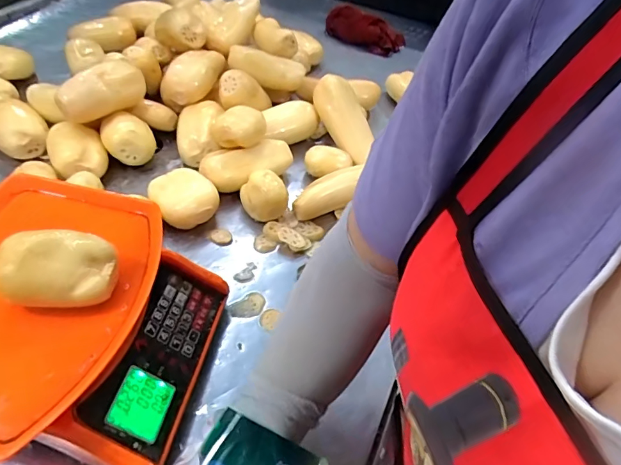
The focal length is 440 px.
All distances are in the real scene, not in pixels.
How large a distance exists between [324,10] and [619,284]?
4.384ft

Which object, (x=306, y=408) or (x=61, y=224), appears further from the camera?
(x=61, y=224)

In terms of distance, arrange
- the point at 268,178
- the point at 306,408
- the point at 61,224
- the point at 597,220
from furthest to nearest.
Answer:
the point at 268,178 > the point at 61,224 > the point at 306,408 > the point at 597,220

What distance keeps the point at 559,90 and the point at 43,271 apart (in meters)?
0.414

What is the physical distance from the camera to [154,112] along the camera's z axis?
0.765 meters

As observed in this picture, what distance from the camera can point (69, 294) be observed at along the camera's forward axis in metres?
0.401

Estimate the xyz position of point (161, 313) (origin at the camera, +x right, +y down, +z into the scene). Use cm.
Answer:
(-16.6, 9.0, 48.6)

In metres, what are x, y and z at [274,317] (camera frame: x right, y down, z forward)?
(-0.047, 0.110, 0.572)

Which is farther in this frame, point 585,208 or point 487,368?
point 487,368

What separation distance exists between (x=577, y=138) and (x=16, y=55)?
3.273 ft

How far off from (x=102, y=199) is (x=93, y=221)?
34mm

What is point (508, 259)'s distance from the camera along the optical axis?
22.0cm

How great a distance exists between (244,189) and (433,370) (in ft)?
1.588

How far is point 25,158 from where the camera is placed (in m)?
0.705

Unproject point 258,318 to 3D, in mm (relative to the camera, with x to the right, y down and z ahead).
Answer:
(-67, 111, 571)

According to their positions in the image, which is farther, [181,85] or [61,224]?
[181,85]

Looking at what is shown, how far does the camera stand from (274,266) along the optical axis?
0.632 m

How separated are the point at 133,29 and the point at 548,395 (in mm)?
1131

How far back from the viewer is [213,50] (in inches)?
32.90

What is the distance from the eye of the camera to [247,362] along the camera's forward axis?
525 mm

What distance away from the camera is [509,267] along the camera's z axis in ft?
0.722

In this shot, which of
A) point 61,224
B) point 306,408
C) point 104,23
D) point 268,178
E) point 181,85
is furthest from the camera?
point 104,23

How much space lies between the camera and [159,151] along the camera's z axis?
0.755 meters
